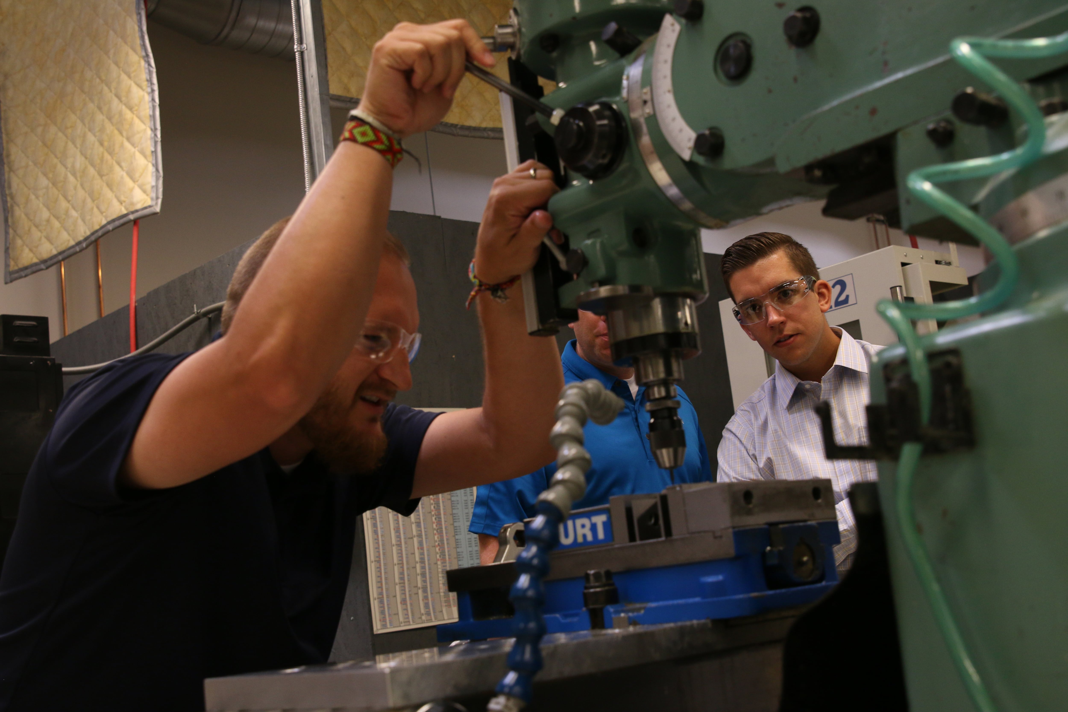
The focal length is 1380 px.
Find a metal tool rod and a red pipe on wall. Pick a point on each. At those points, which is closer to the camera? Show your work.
Metal tool rod: at (515, 93), depth ≈ 140.7 cm
Red pipe on wall: at (134, 287), depth ≈ 331.7 cm
Compare the depths: 140.7 < 331.7
Closer: metal tool rod
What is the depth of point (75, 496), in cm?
141.3
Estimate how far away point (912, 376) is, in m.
1.020
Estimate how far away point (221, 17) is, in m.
3.898
